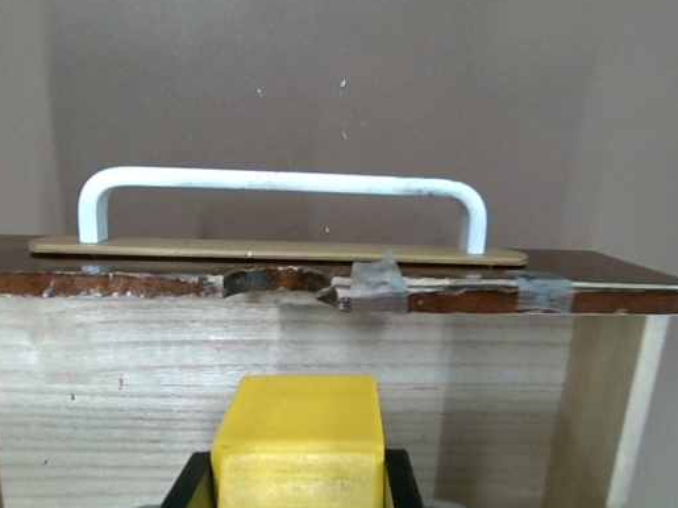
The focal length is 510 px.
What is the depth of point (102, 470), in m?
0.26
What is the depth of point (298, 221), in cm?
35.4
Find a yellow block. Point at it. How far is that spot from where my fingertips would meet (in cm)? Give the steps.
Where the fingertips would meet: pixel (298, 474), depth ≈ 16.4 cm
Yellow block: pixel (299, 479), depth ≈ 14.4 cm
Forward = object depth - fingertip depth = 14.4 - 16.4 = -2.0 cm
Right of the fingertips ≈ 0.2 cm
Down from the fingertips ≈ -0.6 cm
Straight-line distance = sqrt(forward^2 + right^2 + down^2) = sqrt((-2.0)^2 + 0.2^2 + (-0.6)^2) = 2.1 cm
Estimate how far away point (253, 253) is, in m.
0.20
